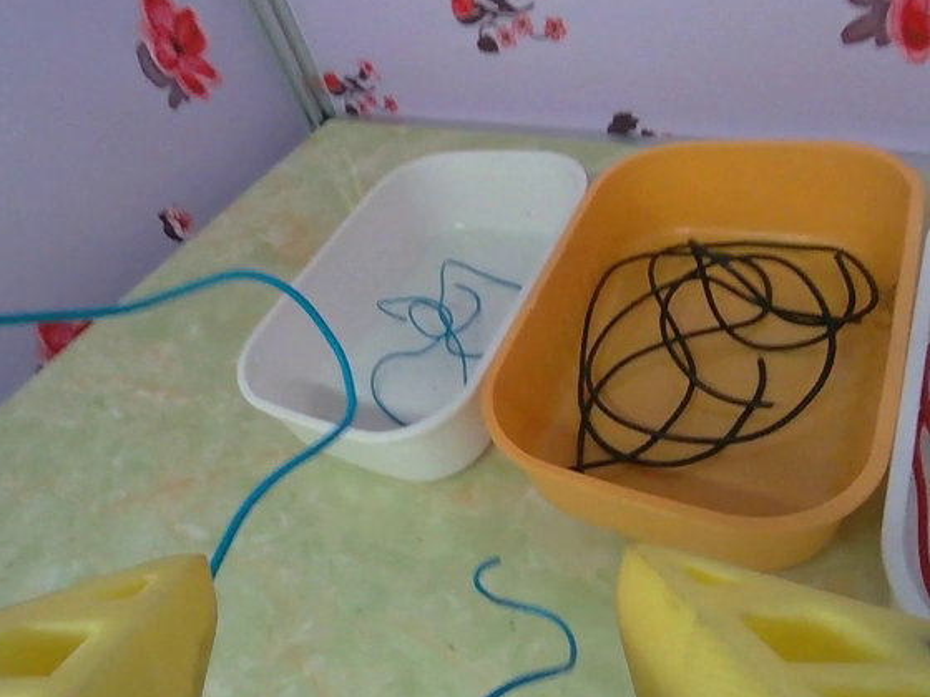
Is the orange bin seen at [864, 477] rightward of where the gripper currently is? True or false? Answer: true
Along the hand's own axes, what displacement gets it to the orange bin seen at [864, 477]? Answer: right: 161 millimeters, down: 71 millimeters, forward: 115 millimeters
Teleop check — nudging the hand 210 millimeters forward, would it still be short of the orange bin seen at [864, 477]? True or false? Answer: false
